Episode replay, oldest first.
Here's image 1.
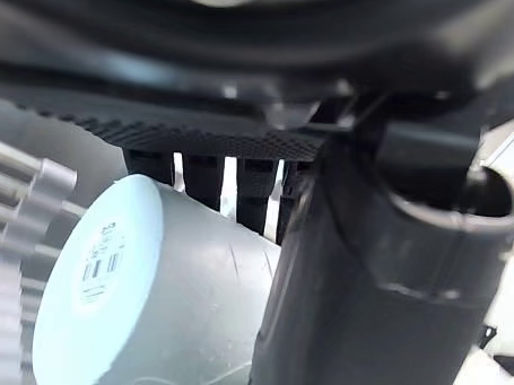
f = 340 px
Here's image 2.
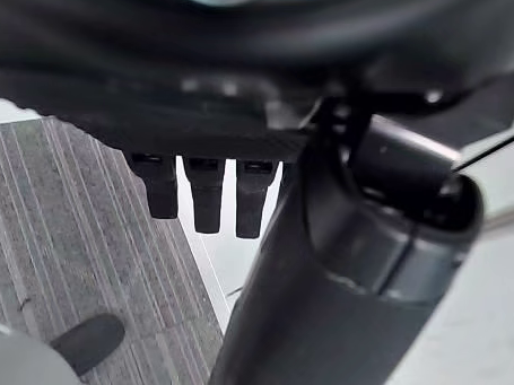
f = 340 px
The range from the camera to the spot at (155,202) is 15.1cm.
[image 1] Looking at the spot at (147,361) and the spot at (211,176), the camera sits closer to the spot at (147,361).
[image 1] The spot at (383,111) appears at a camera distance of 5.1cm.
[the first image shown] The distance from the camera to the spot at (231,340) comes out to 8.8cm.
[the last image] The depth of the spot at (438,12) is 4.6cm.
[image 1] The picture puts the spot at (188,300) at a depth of 8.4cm.
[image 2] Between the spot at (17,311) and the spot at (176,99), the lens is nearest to the spot at (176,99).
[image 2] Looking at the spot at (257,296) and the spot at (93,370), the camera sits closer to the spot at (257,296).
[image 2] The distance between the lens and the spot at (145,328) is 58.2cm.
